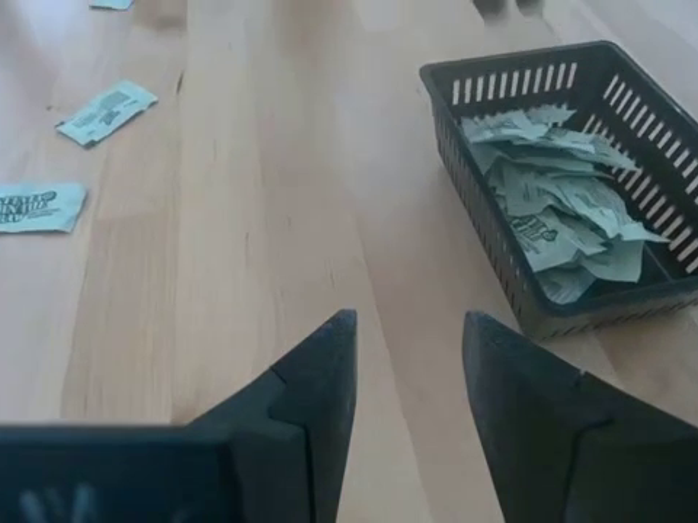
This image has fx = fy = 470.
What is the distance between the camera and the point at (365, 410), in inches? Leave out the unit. 7.7
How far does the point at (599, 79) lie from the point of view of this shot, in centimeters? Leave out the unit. 25.7
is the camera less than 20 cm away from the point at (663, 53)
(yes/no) no
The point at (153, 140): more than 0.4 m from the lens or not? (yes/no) no
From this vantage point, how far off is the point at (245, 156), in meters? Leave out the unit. 0.292
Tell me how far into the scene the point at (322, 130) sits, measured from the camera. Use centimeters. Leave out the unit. 30.3
